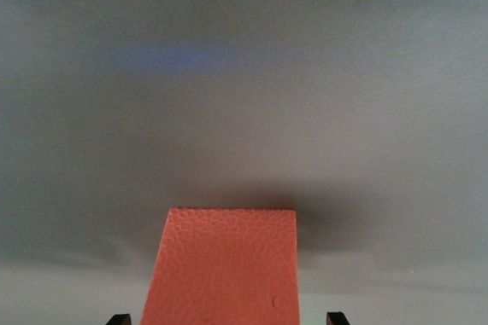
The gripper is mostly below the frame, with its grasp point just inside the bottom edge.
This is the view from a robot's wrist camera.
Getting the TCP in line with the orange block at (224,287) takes 0.00 metres to the left and 0.03 metres up.
